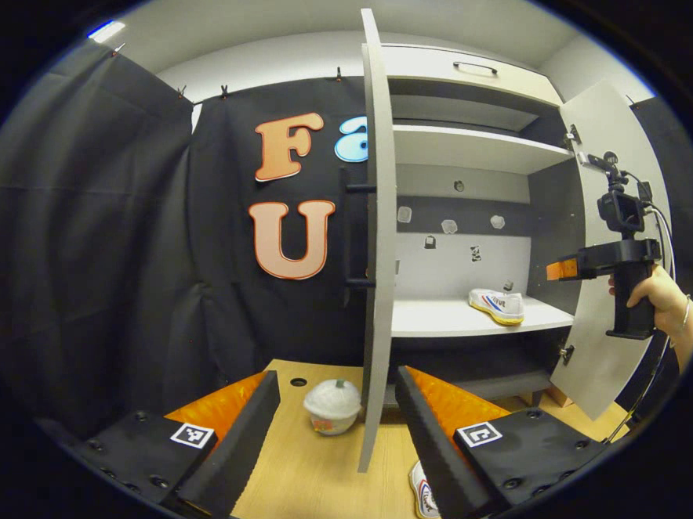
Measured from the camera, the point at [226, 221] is 101.8 centimetres away.
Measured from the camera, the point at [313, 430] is 56.0 centimetres away.
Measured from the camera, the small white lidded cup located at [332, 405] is 51.9 centimetres away.
